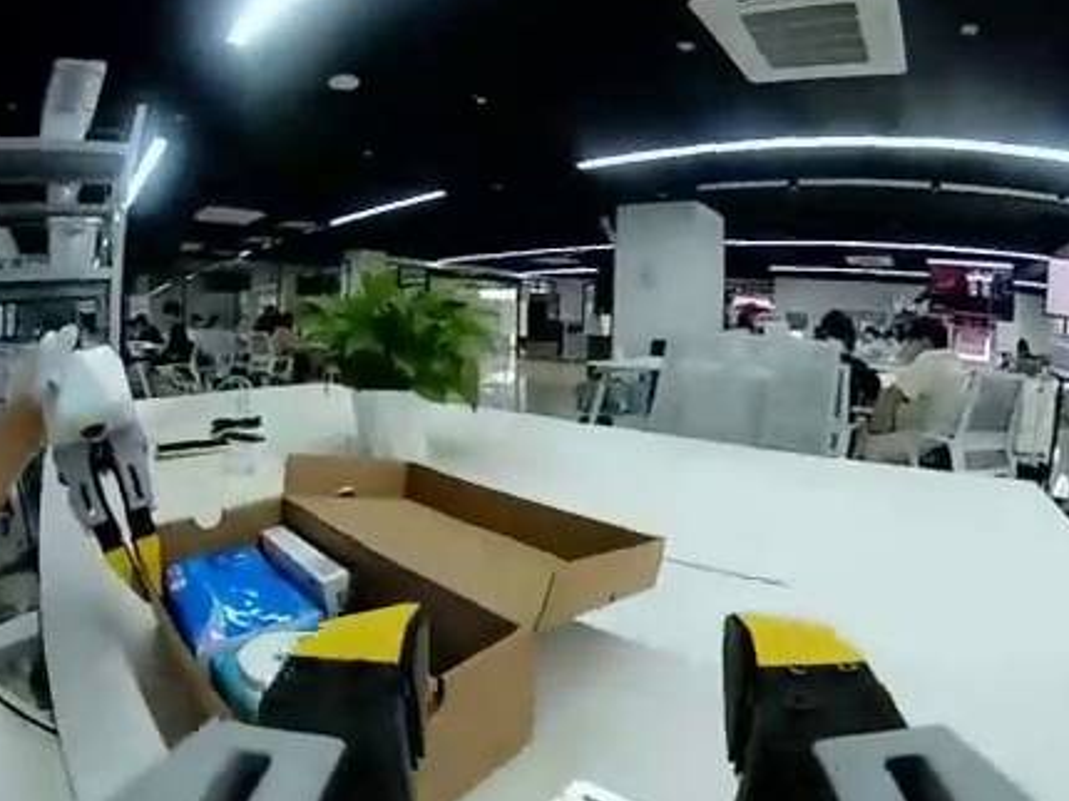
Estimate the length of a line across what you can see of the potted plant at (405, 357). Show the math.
Real span: about 27.3 cm
Edge pixels: (349, 386), (484, 317)
Apparent span = sqrt((484 - 349)^2 + (386 - 317)^2) = 152 px
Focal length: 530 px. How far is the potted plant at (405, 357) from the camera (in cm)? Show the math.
Distance from the camera = focal length * real span / apparent span = 530 * 27.3 / 152 = 95.2 cm
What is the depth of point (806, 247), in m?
4.871
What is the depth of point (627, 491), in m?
0.787
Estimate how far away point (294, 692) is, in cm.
7.0
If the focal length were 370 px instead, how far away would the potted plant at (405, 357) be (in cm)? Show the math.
Distance from the camera = focal length * real span / apparent span = 370 * 27.3 / 152 = 66.5 cm
